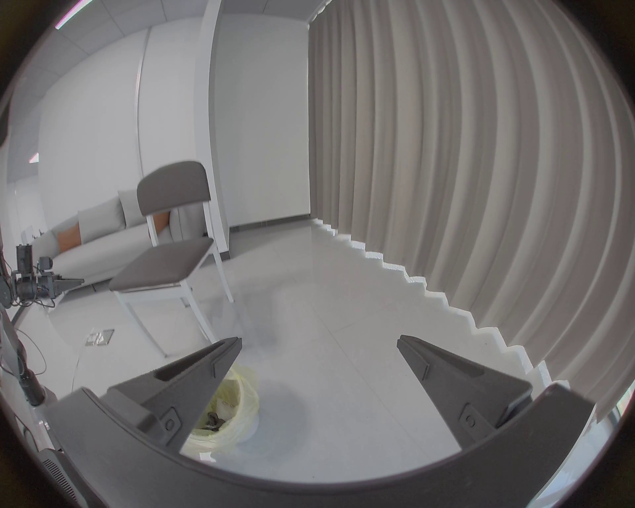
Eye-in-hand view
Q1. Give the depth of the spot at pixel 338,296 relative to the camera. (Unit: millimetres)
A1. 1233 millimetres

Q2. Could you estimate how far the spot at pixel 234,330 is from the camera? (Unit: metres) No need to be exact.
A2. 0.95 metres

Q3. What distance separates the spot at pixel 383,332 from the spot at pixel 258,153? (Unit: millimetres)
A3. 2296 millimetres

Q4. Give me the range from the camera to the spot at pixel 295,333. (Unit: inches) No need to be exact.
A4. 36 inches

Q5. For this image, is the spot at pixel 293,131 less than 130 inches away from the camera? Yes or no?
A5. yes

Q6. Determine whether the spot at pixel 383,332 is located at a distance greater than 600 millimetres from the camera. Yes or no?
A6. yes

